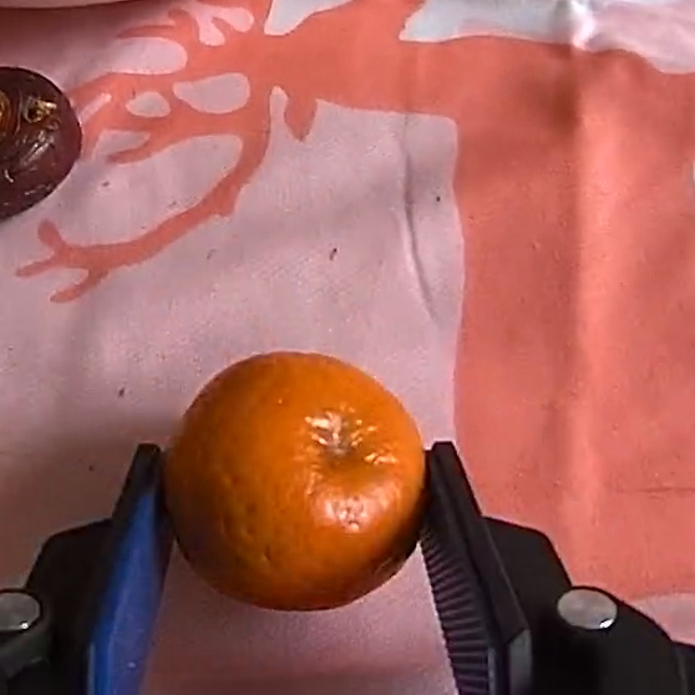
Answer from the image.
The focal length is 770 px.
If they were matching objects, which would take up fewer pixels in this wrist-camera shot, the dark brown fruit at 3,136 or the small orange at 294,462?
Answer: the dark brown fruit
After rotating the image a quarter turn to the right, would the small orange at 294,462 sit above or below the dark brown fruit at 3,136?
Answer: below
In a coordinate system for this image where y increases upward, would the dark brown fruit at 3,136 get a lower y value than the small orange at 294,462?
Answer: no
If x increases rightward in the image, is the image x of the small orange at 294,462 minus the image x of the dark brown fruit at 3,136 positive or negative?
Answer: positive
